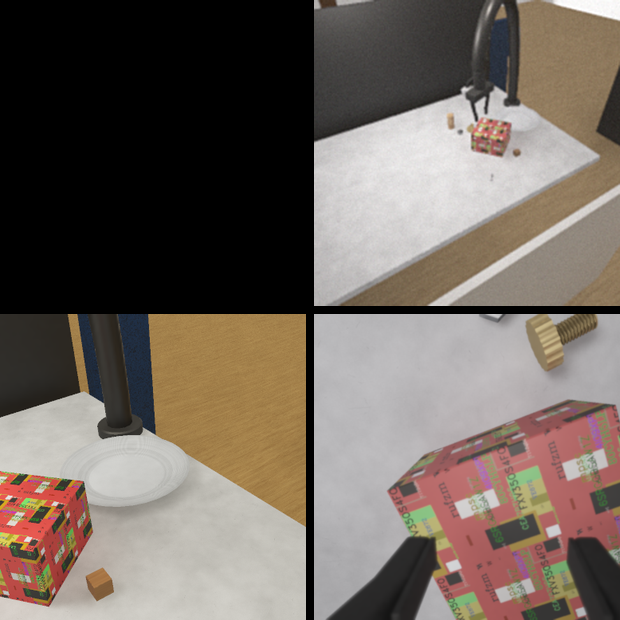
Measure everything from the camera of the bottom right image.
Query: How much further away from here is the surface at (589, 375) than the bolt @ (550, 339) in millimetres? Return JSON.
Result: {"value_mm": 38}
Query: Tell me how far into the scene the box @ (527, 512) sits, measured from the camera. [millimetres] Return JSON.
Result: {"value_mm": 150}
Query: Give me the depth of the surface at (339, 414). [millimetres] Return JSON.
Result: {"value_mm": 236}
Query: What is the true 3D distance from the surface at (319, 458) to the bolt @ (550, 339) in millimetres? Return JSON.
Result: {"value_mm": 215}
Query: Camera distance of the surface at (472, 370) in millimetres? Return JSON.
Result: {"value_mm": 216}
